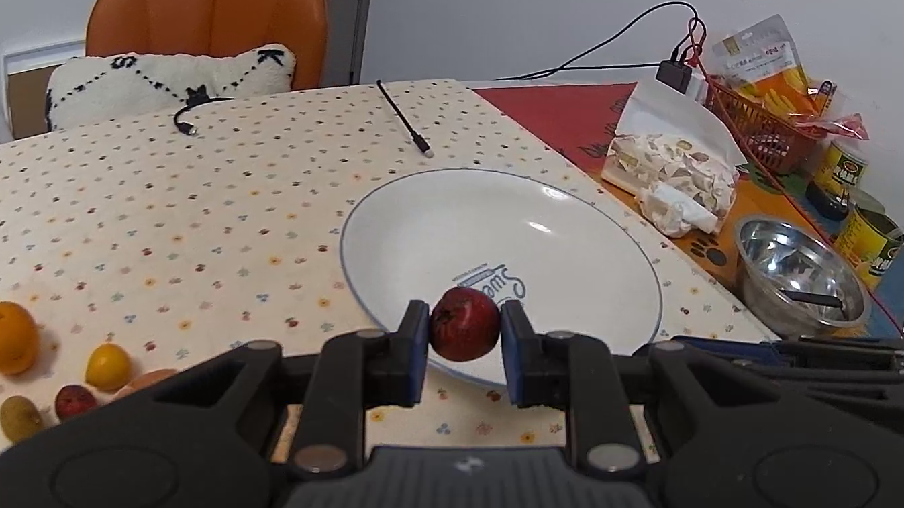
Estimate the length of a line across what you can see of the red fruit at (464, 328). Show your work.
Real size ≈ 2.3 cm
Endpoints: (464, 287), (464, 360)
Apparent size = 360 - 287 = 73 px
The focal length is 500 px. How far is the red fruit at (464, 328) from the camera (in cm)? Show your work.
Depth = focal length * real size / apparent size = 500 * 2.3 / 73 = 15.8 cm
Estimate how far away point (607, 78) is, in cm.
105.2
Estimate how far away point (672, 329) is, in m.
0.337
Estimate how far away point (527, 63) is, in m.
1.244
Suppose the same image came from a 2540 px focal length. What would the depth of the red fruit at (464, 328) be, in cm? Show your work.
Depth = focal length * real size / apparent size = 2540 * 2.3 / 73 = 80.0 cm
